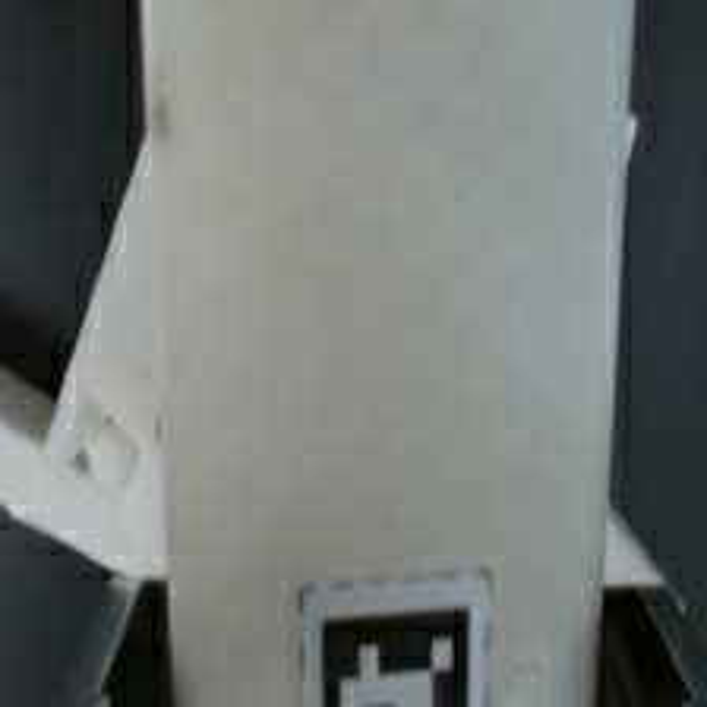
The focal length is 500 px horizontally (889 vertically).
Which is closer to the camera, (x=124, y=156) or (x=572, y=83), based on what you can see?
(x=572, y=83)

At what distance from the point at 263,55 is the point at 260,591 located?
0.04 metres

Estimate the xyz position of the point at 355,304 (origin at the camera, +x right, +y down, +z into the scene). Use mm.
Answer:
(0, -3, 66)

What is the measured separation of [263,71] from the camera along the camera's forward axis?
62mm

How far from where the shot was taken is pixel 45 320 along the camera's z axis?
0.24 meters

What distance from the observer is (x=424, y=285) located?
0.07 m

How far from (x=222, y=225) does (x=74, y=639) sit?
0.810ft

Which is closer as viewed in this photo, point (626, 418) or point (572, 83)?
point (572, 83)

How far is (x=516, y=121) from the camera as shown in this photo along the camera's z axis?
6.4 centimetres

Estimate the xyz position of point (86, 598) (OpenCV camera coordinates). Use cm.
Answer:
(-13.7, 7.1, 25.2)

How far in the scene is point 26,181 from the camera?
23.3cm

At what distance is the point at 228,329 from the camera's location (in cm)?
6.5

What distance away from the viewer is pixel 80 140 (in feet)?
0.76

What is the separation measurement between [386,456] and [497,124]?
2.8 centimetres

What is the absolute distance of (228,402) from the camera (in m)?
0.07

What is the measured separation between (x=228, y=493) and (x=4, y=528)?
245 millimetres

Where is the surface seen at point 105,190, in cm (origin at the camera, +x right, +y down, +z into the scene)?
(-11.7, -4.1, 23.3)

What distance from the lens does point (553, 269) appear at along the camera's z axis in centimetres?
6.6
